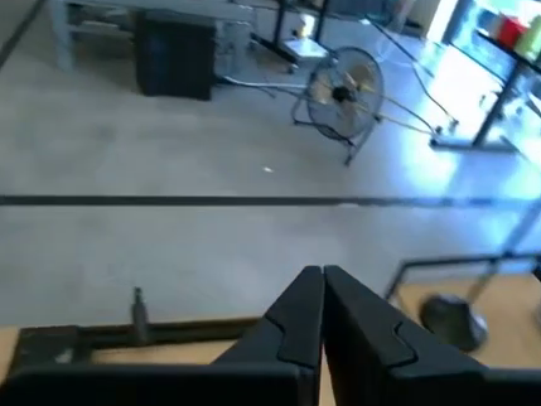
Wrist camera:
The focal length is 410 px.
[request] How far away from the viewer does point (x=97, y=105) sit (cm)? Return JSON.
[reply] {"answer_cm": 253.0}
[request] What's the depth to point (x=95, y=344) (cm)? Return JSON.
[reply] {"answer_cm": 46.5}
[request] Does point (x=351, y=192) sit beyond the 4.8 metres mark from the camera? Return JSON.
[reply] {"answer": false}
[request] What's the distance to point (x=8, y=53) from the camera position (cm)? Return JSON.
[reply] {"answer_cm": 281.6}
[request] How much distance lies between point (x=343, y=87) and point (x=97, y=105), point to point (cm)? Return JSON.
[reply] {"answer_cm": 151.1}
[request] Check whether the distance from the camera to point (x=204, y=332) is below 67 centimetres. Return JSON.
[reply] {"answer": true}
